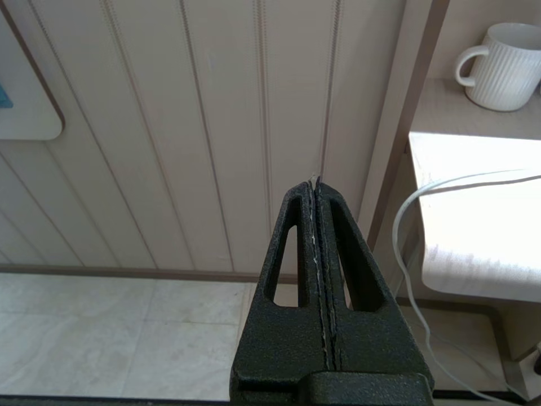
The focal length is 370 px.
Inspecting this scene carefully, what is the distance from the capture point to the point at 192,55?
644 mm

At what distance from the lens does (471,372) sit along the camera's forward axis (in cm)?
99.8

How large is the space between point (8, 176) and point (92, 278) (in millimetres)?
449

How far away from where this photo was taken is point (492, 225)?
40.2 cm

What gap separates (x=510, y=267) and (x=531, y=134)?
0.773 ft

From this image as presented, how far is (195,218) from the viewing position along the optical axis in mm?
982

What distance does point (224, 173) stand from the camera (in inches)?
33.41

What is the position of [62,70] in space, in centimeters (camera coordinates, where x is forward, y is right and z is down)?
(68.7, -38.5, -24.6)

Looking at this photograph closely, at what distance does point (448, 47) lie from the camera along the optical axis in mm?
567

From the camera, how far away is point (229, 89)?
2.258 ft

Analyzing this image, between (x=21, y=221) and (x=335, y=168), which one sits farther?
(x=21, y=221)

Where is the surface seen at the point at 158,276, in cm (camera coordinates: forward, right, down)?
(120.1, -36.6, 23.8)

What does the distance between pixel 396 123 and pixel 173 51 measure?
400 millimetres

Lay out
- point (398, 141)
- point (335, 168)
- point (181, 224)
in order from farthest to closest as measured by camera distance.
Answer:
1. point (181, 224)
2. point (335, 168)
3. point (398, 141)

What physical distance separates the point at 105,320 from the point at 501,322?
120.4cm

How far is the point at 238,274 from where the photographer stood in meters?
1.17

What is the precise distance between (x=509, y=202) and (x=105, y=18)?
658 mm

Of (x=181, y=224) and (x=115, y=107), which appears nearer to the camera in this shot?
(x=115, y=107)

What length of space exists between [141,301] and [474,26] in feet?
3.62

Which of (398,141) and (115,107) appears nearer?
(398,141)

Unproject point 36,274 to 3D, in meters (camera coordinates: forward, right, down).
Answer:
(1.268, -0.802, 0.245)

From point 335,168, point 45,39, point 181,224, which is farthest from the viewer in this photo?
point 181,224

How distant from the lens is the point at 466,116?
0.53 metres
